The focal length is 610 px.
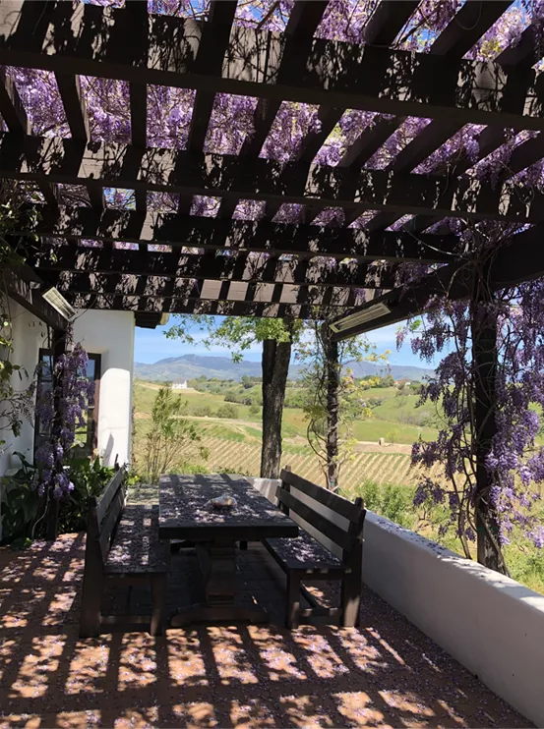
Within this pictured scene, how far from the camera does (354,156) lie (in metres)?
2.82

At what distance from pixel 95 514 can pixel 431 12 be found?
10.3 feet

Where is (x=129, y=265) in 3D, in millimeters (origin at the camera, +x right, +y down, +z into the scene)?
(-1142, -791, 4922)

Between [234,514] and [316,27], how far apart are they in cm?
331

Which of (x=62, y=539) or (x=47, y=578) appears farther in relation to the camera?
(x=62, y=539)

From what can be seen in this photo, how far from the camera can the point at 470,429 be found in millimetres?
3908

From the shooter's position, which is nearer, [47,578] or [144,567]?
[144,567]

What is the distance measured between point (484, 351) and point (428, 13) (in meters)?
2.11

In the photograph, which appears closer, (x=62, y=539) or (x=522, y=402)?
(x=522, y=402)

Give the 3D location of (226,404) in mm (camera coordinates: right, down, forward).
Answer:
(-1344, 1183, 18266)

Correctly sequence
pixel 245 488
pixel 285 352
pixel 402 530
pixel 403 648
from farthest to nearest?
pixel 285 352, pixel 245 488, pixel 402 530, pixel 403 648

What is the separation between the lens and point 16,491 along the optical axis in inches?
237

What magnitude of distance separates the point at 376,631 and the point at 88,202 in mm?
3332

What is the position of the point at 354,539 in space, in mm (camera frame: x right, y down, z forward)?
(550, 1168, 4090)

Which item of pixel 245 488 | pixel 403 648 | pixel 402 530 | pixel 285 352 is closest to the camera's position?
pixel 403 648

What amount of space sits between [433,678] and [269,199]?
2.65m

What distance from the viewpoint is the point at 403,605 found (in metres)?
4.25

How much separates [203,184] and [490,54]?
165 centimetres

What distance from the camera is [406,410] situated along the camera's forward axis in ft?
42.0

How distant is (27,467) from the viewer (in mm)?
6195

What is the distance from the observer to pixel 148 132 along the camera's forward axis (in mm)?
3137

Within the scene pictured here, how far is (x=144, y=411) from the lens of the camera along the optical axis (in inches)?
423

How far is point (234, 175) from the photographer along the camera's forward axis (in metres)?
2.92
